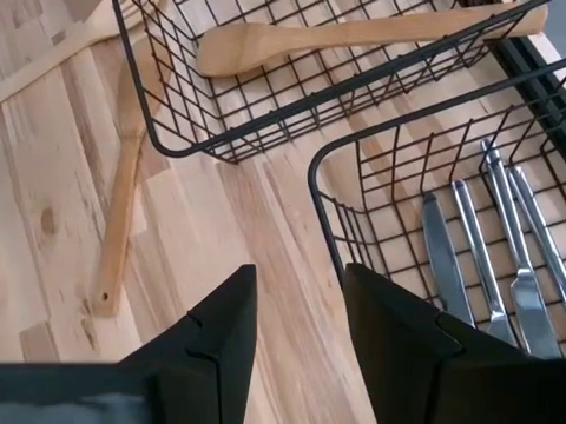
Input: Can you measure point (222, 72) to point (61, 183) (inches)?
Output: Estimated: 8.5 inches.
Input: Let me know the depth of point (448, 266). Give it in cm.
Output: Looks like 31.5 centimetres.
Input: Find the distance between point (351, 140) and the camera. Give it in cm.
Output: The depth is 22.9 centimetres.
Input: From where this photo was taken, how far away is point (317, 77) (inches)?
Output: Depth: 14.7 inches.
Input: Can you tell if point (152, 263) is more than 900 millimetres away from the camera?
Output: no
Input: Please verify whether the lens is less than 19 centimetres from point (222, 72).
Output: no
